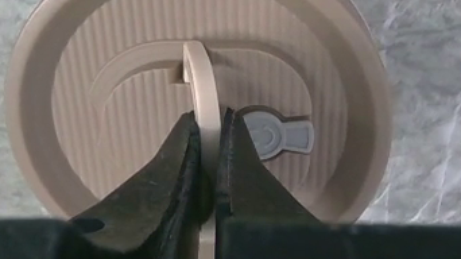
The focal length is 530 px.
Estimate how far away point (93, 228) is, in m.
0.071
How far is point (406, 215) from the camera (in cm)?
24.2
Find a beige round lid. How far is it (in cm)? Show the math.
Pixel: (97, 89)
Edge pixels: (10, 62), (383, 69)
Apparent size = sqrt((383 - 10)^2 + (69 - 62)^2) = 373 px
Actual size: about 10.6 cm
Distance = focal length * actual size / apparent size = 530 * 10.6 / 373 = 15.1 cm
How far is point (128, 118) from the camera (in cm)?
15.8
